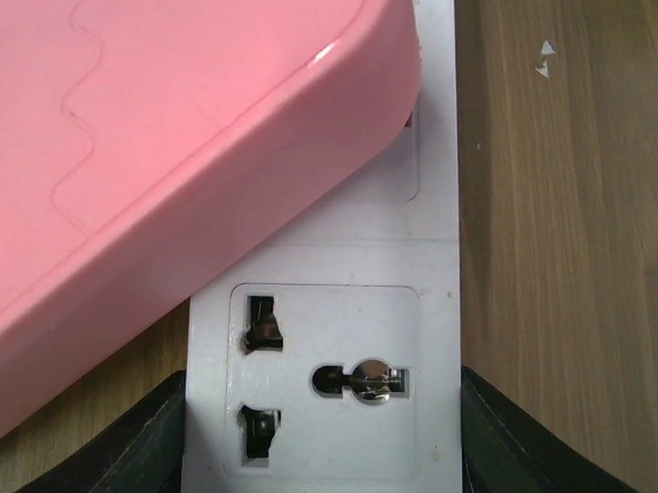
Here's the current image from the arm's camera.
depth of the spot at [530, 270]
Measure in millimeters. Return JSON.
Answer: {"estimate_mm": 141}
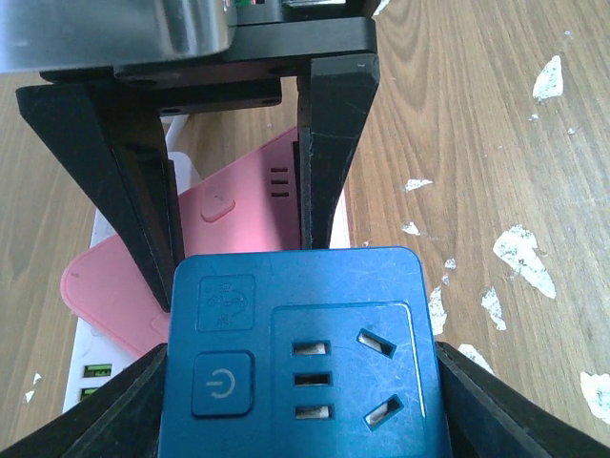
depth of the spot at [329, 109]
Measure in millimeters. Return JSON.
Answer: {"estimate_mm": 102}
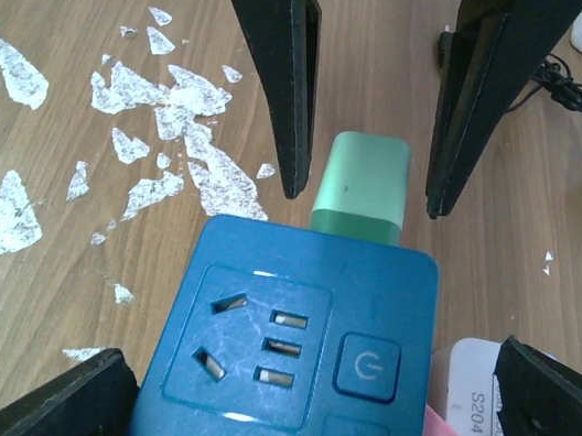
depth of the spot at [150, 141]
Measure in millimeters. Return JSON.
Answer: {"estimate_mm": 198}
